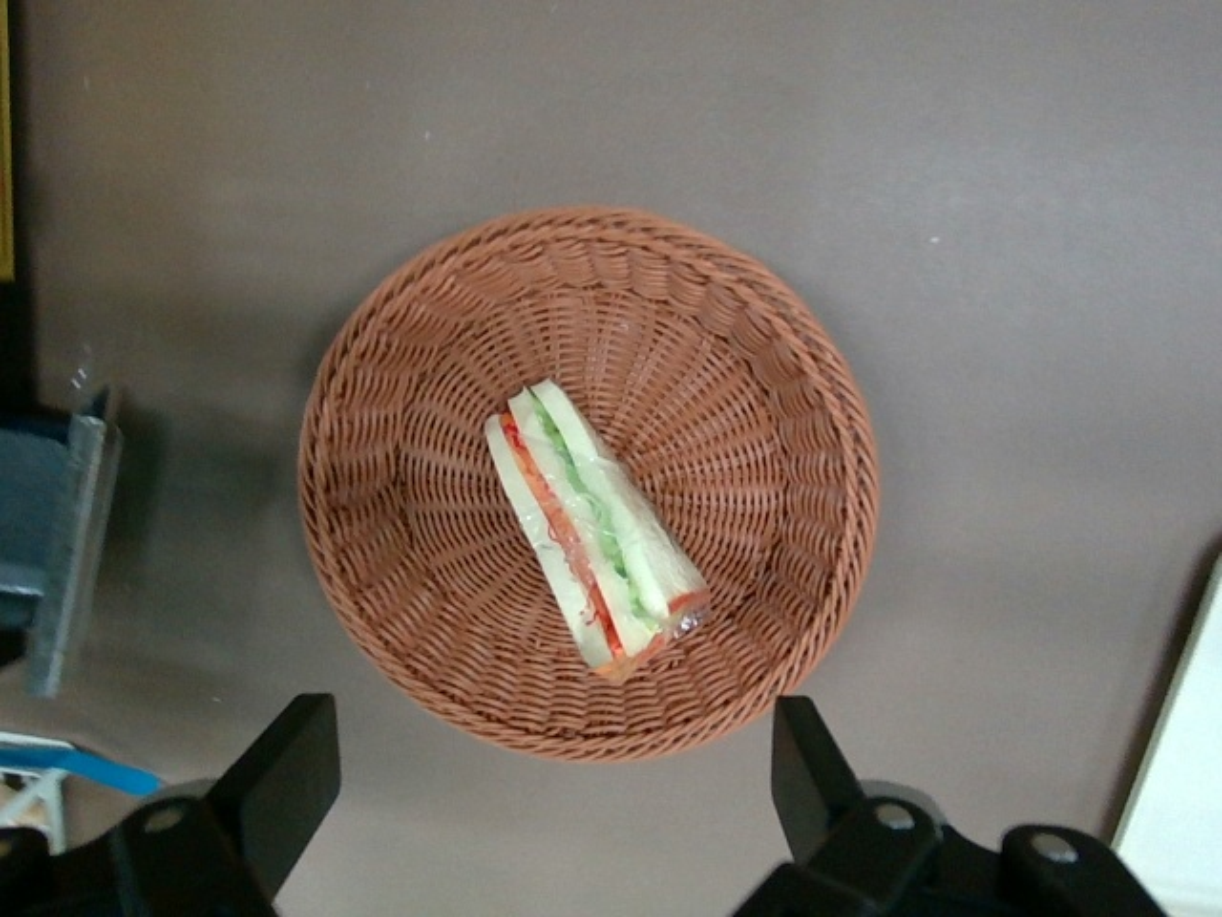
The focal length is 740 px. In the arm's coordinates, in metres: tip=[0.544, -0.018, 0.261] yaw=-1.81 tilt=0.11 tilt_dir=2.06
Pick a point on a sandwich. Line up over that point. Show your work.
Sandwich: at (592, 554)
Spot straight below the gripper: (621, 483)
Offset right in the image ~ -0.011 m
Offset up in the image ~ -0.025 m
Image right, in the arm's axes = (cos(yaw), sin(yaw)) = (cos(-1.81), sin(-1.81)) = (-0.237, -0.972)
Image up, in the arm's axes = (-sin(yaw), cos(yaw)) = (0.972, -0.237)
Move = offset right * image right + offset up * image up = -0.011 * (-0.237, -0.972) + (-0.025) * (0.972, -0.237) = (-0.022, 0.017) m
Goal = tip + move = (0.544, -0.018) + (-0.022, 0.017) = (0.522, -0.001) m
Length of the move = sqrt((-0.022)**2 + 0.017**2) = 0.028 m
Lined up before the move (within 0.02 m)? 0.028 >= 0.02, so no
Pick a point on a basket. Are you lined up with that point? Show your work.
Basket: at (421, 383)
Spot straight below the gripper: (621, 483)
Offset right in the image ~ -0.114 m
Offset up in the image ~ 0.040 m
Image right, in the arm's axes = (cos(yaw), sin(yaw)) = (cos(-1.81), sin(-1.81)) = (-0.237, -0.972)
Image up, in the arm's axes = (-sin(yaw), cos(yaw)) = (0.972, -0.237)
Move = offset right * image right + offset up * image up = -0.114 * (-0.237, -0.972) + 0.040 * (0.972, -0.237) = (0.066, 0.101) m
Goal = tip + move = (0.544, -0.018) + (0.066, 0.101) = (0.610, 0.083) m
Length of the move = sqrt(0.066**2 + 0.101**2) = 0.121 m
Lined up (within 0.02 m)? 0.121 >= 0.02, so no
